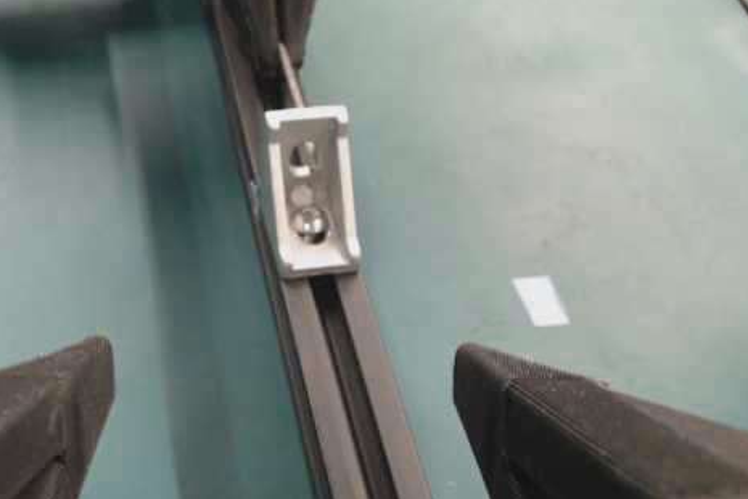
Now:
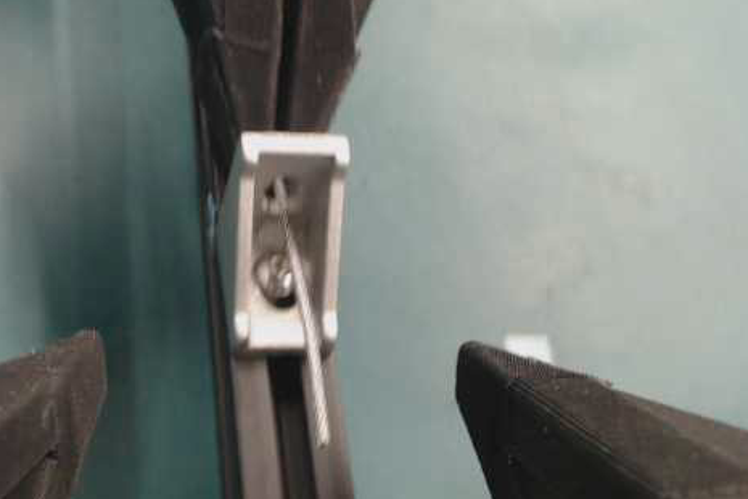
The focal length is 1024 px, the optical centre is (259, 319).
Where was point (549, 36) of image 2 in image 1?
[521, 61]
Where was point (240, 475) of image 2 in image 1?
[298, 359]
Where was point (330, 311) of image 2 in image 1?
[352, 236]
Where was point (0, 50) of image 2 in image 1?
[78, 126]
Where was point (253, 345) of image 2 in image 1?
[297, 267]
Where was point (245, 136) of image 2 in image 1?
[268, 113]
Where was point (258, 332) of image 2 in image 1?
[299, 259]
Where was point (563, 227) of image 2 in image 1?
[552, 197]
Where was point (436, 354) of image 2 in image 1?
[455, 297]
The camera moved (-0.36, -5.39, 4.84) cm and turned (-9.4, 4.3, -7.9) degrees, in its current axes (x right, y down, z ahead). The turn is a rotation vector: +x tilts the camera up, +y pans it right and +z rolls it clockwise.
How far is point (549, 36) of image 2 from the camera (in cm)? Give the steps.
Same point in image 1: (521, 61)
Lens distortion: small
Corrected for the turn = (521, 61) rotated by (9.4, -4.3, 7.9) degrees = (498, -84)
Shift in y = -84 - 36 = -120 px
Pixels from centre = -84 - 319 = -403 px
Depth = (focal length * move down - pixels from centre * move ahead) / shift = (1024 * (-5.39) - (-403) * 4.84) / (-120) = (-5519.36 - (-1950.52)) / (-120) = -3568.84 / (-120) = 29.7 cm
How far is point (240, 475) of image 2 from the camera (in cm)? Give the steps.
Same point in image 1: (298, 359)
Lens distortion: small
Corrected for the turn = (298, 359) rotated by (9.4, -4.3, 7.9) degrees = (227, 190)
Shift in y = 190 - 475 = -285 px
Pixels from centre = 190 - 319 = -129 px
Depth = (focal length * move down - pixels from centre * move ahead) / shift = (1024 * (-5.39) - (-129) * 4.84) / (-285) = (-5519.36 - (-624.36)) / (-285) = -4895 / (-285) = 17.2 cm
